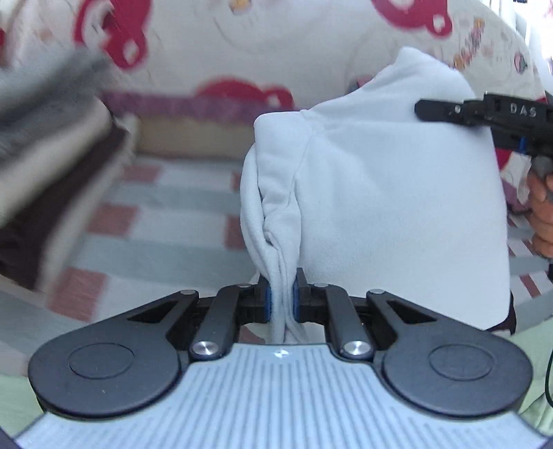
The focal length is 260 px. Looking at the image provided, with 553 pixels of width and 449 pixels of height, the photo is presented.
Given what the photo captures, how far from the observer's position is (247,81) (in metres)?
0.423

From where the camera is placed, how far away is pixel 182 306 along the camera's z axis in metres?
0.082

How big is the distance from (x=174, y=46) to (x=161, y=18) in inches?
2.60

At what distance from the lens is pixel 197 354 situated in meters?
0.059

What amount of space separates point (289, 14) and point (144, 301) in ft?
1.611

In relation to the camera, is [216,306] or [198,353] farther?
[216,306]

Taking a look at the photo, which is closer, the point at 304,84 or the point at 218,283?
the point at 218,283

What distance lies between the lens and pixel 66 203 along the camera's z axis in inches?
9.23

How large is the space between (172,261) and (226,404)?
27.4cm

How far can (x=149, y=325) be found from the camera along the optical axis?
0.067 m

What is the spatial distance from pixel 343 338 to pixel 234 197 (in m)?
0.372

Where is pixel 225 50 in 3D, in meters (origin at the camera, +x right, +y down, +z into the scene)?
(-0.097, -0.294, 0.384)

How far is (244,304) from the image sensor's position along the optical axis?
99 millimetres

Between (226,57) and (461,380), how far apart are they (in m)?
0.497

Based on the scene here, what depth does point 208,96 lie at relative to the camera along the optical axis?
43.2cm

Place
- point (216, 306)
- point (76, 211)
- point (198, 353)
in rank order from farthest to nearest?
point (76, 211)
point (216, 306)
point (198, 353)

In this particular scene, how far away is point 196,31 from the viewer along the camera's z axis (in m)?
0.355

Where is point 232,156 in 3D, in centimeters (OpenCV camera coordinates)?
(-9.8, -12.1, 51.3)

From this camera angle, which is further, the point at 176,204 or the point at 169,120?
the point at 169,120

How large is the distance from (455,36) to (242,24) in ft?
1.501

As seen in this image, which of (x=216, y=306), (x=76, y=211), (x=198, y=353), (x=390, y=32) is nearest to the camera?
(x=198, y=353)

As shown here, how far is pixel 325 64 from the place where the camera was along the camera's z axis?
41.2 centimetres

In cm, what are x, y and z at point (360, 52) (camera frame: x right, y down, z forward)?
(15.2, -30.6, 39.7)
